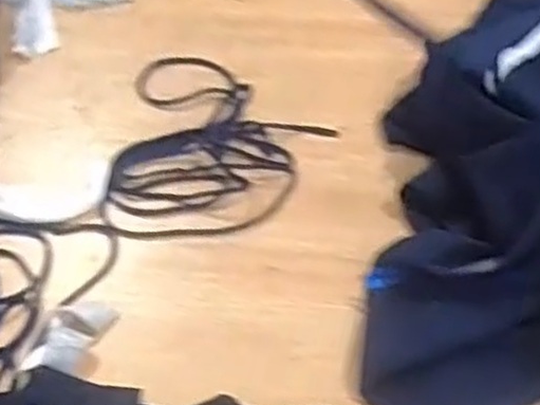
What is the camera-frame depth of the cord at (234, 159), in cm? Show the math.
Edges: (100, 213), (338, 134)
Real size across the view ≈ 21.7 cm
Apparent size = √((338 − 100)² + (213 − 134)²) = 251 px
Focal length ≈ 810 px
Distance from the camera = focal length × real size / apparent size = 810 × 21.7 / 251 = 70.0 cm
